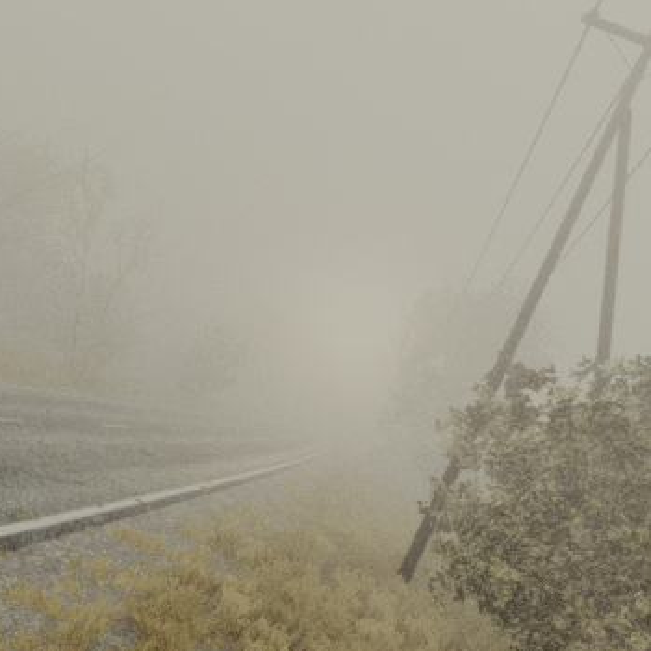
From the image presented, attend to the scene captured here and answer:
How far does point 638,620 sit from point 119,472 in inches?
348

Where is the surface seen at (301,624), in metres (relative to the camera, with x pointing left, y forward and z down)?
(0.30, 6.79, 3.67)

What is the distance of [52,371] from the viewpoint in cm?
2260

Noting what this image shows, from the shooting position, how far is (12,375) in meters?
19.9

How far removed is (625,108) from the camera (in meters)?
13.1

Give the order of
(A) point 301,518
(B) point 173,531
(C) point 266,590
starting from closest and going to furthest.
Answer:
(C) point 266,590 < (B) point 173,531 < (A) point 301,518

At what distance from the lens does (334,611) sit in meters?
7.23

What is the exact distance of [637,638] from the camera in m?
6.57

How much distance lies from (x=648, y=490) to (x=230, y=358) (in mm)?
34489

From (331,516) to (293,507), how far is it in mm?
3149

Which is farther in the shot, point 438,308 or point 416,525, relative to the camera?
point 438,308

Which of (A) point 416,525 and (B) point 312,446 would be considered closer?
(A) point 416,525

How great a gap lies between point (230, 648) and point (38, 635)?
2091 mm

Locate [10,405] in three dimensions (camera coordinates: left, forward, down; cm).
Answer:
(733, 1312, 190)

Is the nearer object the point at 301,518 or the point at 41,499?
the point at 41,499

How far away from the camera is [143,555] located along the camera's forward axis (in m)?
7.52

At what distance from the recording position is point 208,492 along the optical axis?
12.9 meters

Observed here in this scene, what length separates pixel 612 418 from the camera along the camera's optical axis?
8.69m

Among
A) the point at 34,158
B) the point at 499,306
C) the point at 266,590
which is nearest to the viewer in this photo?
the point at 266,590
